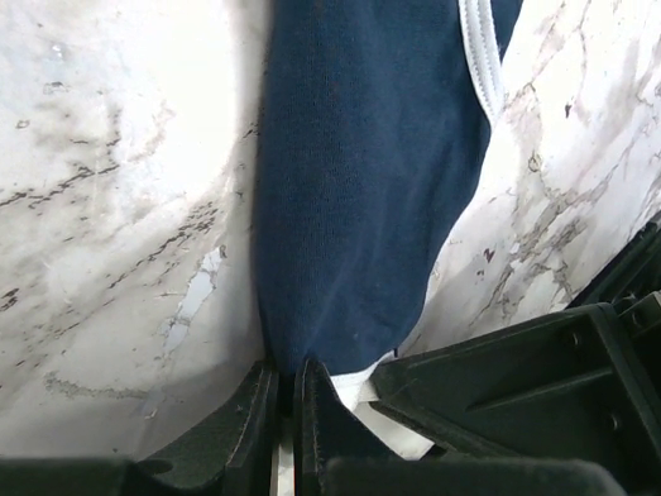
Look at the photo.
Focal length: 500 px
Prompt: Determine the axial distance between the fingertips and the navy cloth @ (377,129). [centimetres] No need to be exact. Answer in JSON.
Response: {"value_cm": 4}

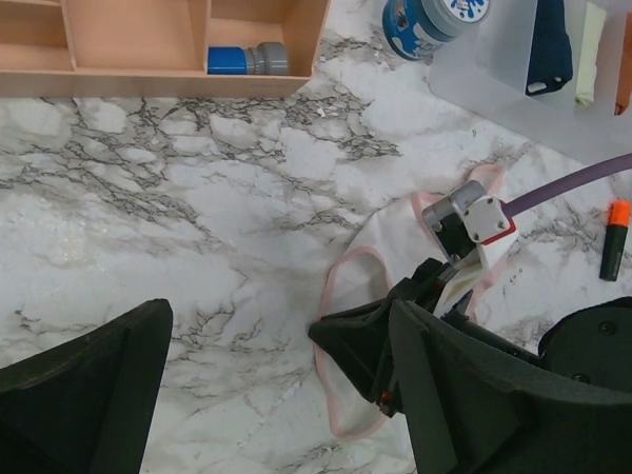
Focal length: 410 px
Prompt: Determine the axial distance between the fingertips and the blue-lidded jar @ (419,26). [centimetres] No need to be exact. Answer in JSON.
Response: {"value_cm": 30}

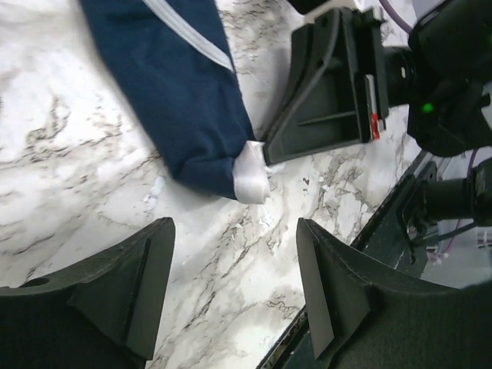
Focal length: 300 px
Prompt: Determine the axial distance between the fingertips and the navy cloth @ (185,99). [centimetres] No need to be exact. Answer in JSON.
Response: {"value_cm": 8}

